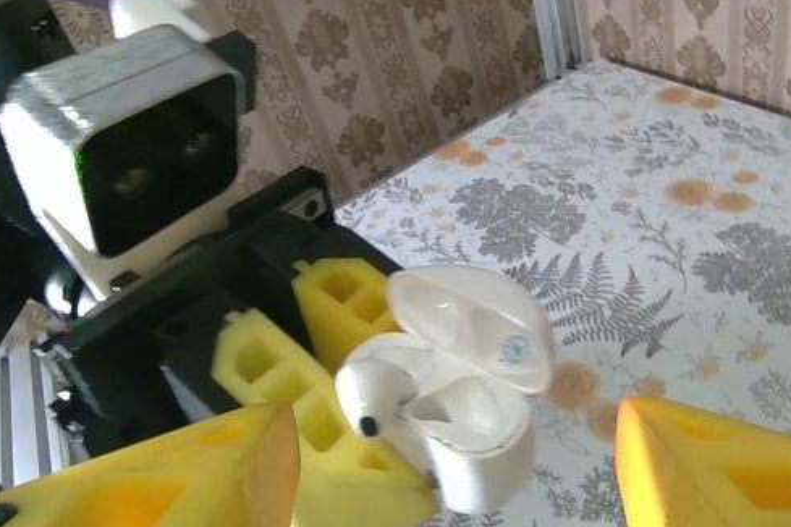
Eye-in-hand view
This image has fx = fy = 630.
Along the approach vector, what's the offset from the TCP to the earbud? (Unit: cm) Answer in JSON. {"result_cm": 2.9}
Compute the lateral displacement of the smooth white oval charging case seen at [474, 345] from the center of the fingertips. (Unit: cm) Answer in JSON. Use signs: + is right. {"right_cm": 0.5}
do i go right to grab the earbud? Answer in JSON. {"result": false}
What is the remaining forward travel for the fingers to reach the smooth white oval charging case? (Unit: cm) Answer in JSON. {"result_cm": 4.5}
